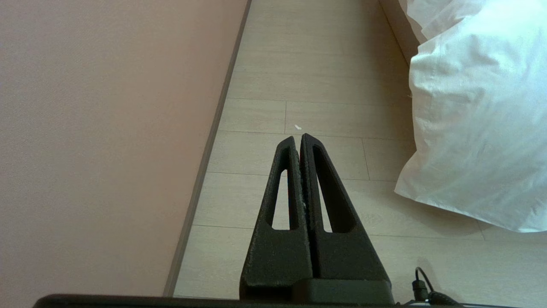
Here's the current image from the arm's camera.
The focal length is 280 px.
front-most of point (389, 18), point (135, 192) ... Point (135, 192)
point (163, 70) depth (from camera) ... 23.8 inches
camera depth of point (495, 259) ... 30.0 inches
distance from camera to point (172, 118) ... 26.5 inches
distance between point (172, 118) and point (135, 192) ... 8.7 inches
depth at point (515, 99) ... 19.5 inches
